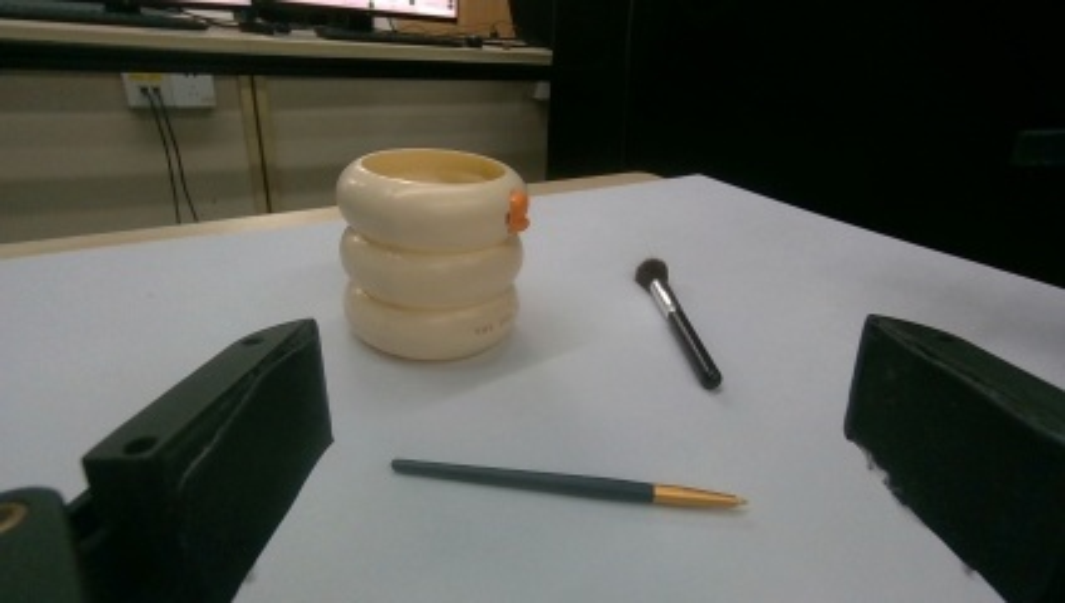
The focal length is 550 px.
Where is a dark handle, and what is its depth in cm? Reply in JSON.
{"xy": [697, 353], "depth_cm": 32.1}
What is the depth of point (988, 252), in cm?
89.0
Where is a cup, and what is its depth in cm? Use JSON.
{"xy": [430, 202], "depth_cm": 26.0}
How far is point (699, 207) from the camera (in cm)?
62.2
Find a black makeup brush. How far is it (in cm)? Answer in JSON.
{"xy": [651, 272], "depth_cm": 41.3}
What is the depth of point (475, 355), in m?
0.314
